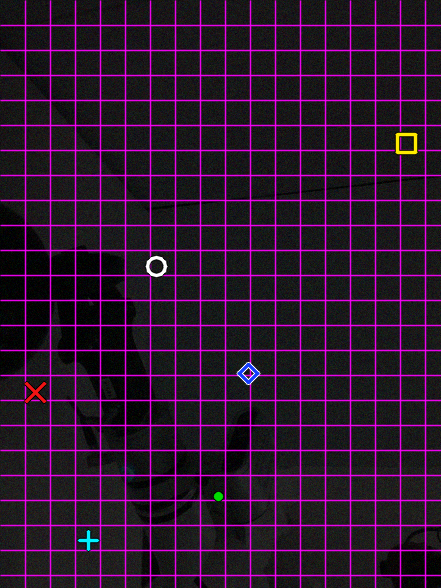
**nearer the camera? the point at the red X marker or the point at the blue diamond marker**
The point at the red X marker.

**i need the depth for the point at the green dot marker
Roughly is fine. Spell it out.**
Forty centimetres.

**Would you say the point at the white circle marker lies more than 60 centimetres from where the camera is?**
Yes.

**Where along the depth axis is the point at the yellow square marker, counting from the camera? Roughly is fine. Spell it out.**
Seventy centimetres.

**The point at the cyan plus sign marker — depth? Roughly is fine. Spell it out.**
Sixty-one centimetres.

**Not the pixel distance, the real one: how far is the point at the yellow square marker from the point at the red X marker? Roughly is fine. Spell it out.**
Fifty-two centimetres.

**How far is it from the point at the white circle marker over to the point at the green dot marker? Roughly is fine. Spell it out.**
Fifty-one centimetres.

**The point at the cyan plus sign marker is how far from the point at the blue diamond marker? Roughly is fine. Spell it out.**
Twenty-nine centimetres.

